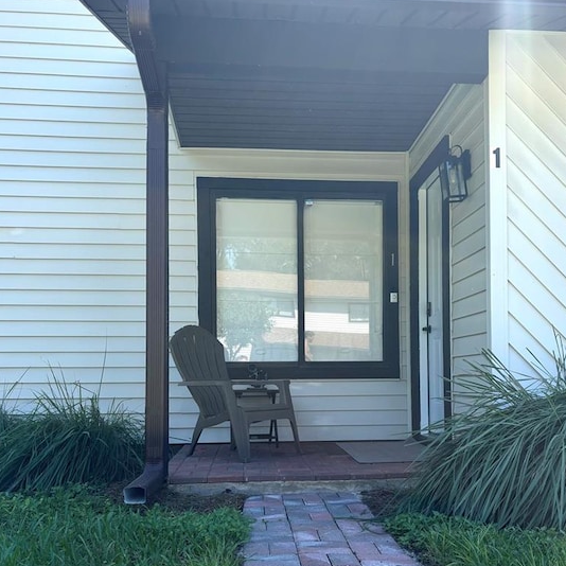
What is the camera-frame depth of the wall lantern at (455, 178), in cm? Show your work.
Edge pixels: (455, 146), (455, 203)
Actual size parallel to the image plane: about 36.8 cm
Size in the image = 203 - 146 = 57 px
Focal length: about 630 px
Distance = focal length * actual size / size in the image = 630 * 36.8 / 57 = 406.7 cm
